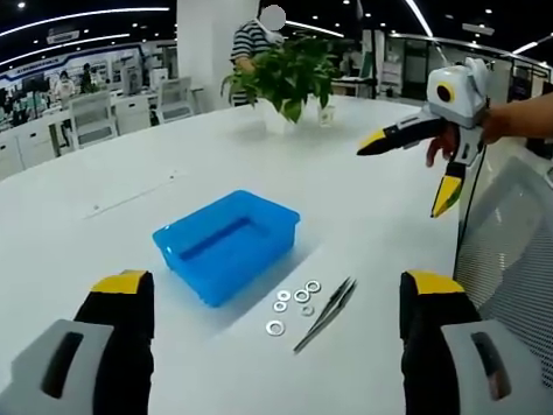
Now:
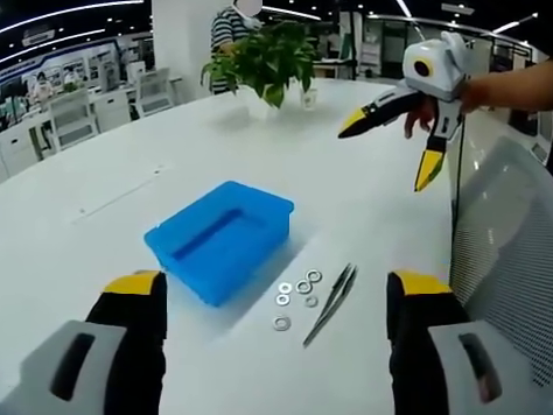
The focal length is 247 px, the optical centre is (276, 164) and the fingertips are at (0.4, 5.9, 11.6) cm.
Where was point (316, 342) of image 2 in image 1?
[307, 350]
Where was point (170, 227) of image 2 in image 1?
[180, 229]
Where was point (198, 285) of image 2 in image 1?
[200, 285]
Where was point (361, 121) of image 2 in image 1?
[379, 141]
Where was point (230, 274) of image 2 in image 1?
[232, 278]
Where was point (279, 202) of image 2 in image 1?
[286, 212]
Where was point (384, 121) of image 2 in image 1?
[404, 144]
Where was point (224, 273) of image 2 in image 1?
[226, 276]
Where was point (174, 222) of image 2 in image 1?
[184, 224]
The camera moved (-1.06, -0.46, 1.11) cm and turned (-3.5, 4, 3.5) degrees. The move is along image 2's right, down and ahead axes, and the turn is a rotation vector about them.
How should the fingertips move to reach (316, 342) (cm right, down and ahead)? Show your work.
In image 1: (307, 350)
Lens distortion: too large to triangulate
Depth ≈ 19.3 cm
Right of the camera ≈ 3.9 cm
Down from the camera ≈ 17.4 cm
From the fingertips = (right, down, depth) - fingertips = (3.9, 17.4, 19.3) - (0.4, 5.9, 11.6) = (3.5, 11.5, 7.7) cm
If I closed now, would that point be between the fingertips? no
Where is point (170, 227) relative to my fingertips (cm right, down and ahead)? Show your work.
In image 1: (180, 229)
Lens distortion: too large to triangulate
Depth ≈ 29.7 cm
Right of the camera ≈ -13.9 cm
Down from the camera ≈ 8.3 cm
From the fingertips = (right, down, depth) - fingertips = (-13.9, 8.3, 29.7) - (0.4, 5.9, 11.6) = (-14.3, 2.4, 18.1) cm
If I closed now, would that point be between the fingertips? no
